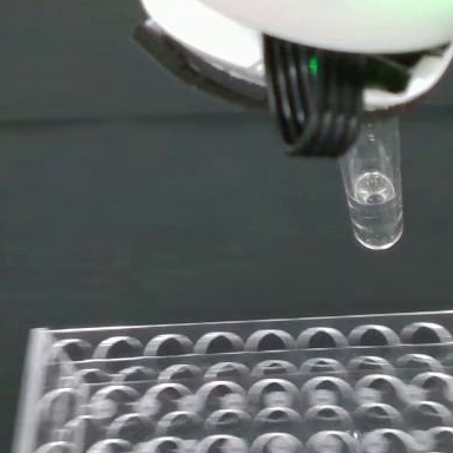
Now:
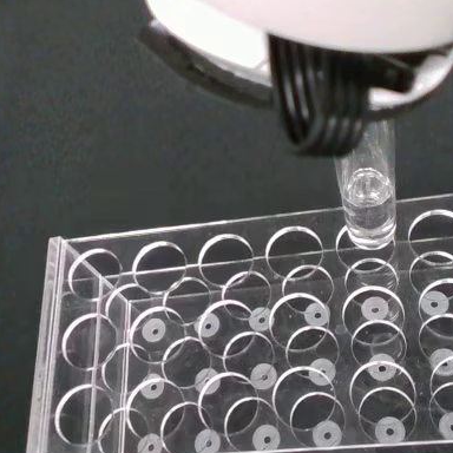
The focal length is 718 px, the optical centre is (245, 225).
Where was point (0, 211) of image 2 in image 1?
out of view
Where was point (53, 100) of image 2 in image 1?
[31, 214]
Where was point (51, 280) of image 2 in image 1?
[37, 360]
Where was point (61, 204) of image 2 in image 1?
[34, 300]
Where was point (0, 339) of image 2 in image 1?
out of view
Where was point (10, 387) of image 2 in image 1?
out of view
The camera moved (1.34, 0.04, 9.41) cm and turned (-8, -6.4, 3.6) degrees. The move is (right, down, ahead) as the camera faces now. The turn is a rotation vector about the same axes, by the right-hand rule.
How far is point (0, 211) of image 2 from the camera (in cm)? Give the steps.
Match in image 1: out of view, so can't triangulate
Estimated depth: about 36.0 cm
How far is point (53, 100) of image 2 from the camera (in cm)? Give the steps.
Match in image 1: (31, 214)
Lens distortion: small
With the camera's turn undone = (31, 214) rotated by (8, 6.4, -3.6) degrees = (111, 125)
Parallax in x = 111 - 53 = 58 px
Pixels from centre = 111 - 245 = -134 px
Depth = (focal length * move right - pixels from centre * move ahead) / parallax = (718 * 1.34 - (-134) * 9.41) / 58 = (962.12 - (-1260.94)) / 58 = 2223.06 / 58 = 38.3 cm
